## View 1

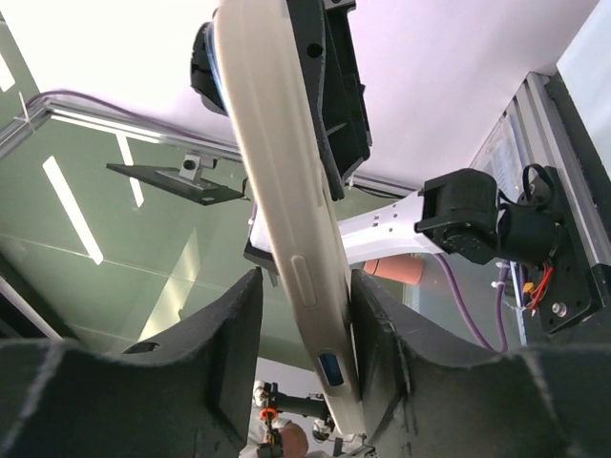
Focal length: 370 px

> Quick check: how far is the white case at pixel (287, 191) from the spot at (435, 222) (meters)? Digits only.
0.34
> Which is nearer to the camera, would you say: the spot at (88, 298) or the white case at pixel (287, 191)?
white case at pixel (287, 191)
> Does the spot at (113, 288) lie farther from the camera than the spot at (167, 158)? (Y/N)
Y
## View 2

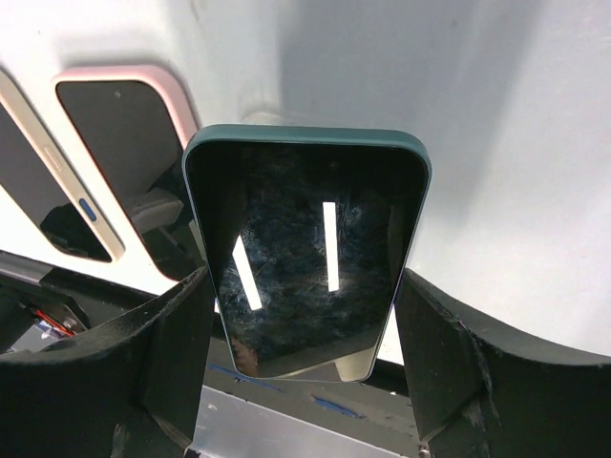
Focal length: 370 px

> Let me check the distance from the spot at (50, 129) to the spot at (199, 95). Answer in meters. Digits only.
0.12
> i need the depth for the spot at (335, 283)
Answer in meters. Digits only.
0.14
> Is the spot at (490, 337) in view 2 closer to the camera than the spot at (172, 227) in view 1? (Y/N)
Y
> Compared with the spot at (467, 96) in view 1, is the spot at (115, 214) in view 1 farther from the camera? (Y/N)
Y
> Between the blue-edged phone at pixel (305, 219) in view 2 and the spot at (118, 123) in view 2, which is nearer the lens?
blue-edged phone at pixel (305, 219) in view 2
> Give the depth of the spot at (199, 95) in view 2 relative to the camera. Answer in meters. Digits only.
0.17
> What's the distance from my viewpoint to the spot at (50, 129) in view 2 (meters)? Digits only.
0.22
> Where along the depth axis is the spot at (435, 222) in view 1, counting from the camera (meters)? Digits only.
0.39
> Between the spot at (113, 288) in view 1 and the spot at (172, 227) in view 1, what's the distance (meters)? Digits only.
0.72
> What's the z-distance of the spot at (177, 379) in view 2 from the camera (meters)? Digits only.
0.10
